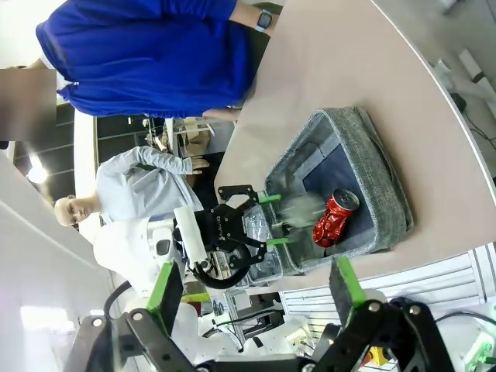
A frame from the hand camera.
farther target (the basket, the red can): The red can.
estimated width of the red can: 4.5 centimetres.
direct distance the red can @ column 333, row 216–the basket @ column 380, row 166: 14.4 centimetres.
